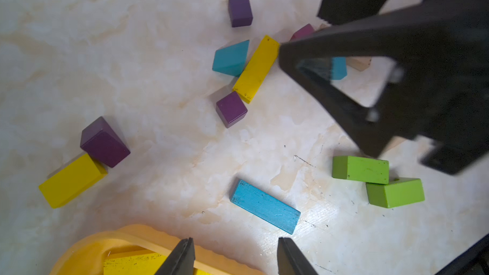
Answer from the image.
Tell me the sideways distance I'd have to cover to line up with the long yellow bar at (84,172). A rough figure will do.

171 mm to the left

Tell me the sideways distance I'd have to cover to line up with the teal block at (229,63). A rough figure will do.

6 mm to the left

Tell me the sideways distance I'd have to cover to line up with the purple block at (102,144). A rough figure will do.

150 mm to the left

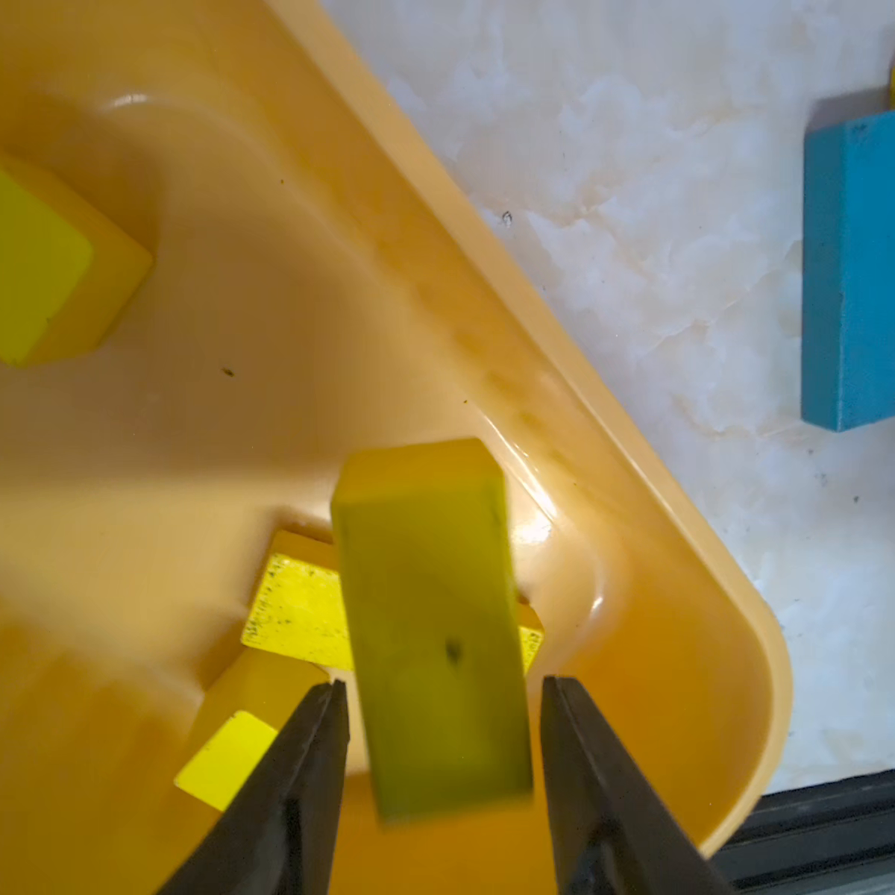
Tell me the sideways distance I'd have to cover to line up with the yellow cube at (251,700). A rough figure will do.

51 mm to the left

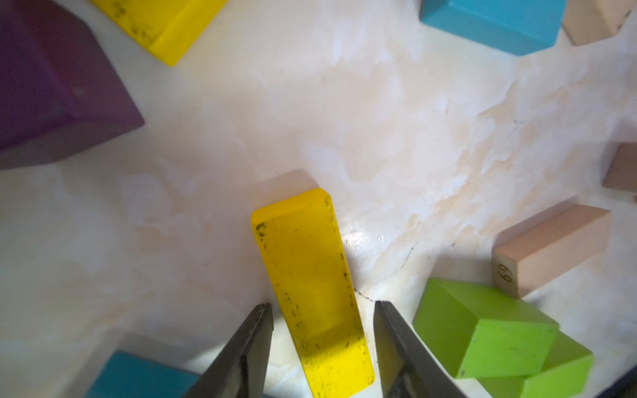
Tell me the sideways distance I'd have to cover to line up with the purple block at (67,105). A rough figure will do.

50 mm to the left

